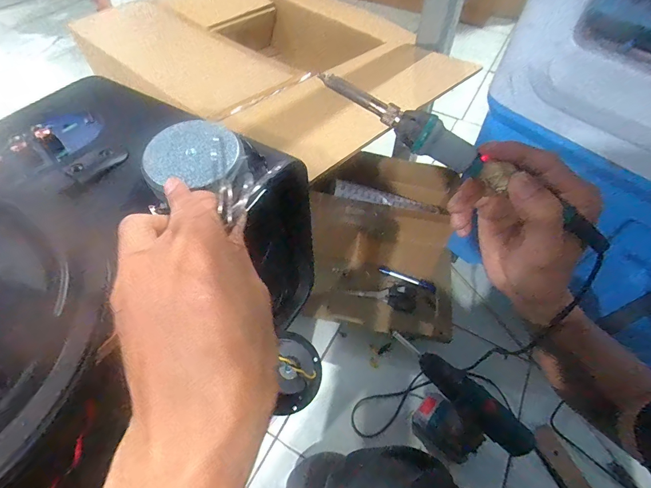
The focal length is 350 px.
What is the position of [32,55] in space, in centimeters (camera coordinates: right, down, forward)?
(-117.5, -75.7, 140.6)

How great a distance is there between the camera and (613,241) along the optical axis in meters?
0.532

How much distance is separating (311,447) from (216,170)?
615 millimetres

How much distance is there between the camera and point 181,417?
13.6 cm

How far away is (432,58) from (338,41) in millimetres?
258

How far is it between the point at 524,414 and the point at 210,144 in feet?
2.628

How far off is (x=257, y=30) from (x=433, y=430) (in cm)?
106.4

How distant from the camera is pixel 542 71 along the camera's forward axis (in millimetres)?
465

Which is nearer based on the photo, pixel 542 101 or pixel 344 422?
pixel 542 101

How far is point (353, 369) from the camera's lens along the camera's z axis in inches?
30.75

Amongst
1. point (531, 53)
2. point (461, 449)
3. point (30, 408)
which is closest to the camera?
point (30, 408)

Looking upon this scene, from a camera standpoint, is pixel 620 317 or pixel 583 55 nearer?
pixel 583 55

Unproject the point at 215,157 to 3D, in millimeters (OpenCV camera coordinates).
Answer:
(-75, -59, 240)

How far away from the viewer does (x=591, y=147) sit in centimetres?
48.9

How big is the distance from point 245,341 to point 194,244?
45 millimetres

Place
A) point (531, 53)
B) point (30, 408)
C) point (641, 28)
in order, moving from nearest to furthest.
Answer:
point (30, 408), point (641, 28), point (531, 53)

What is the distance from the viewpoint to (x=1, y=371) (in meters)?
0.162

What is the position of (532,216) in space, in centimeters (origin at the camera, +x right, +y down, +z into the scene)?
(12.4, -1.7, 20.9)

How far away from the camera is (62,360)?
17.7 cm

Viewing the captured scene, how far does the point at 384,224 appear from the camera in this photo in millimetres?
701

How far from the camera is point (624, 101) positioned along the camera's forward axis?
413 millimetres

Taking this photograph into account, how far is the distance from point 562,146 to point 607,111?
0.072 metres
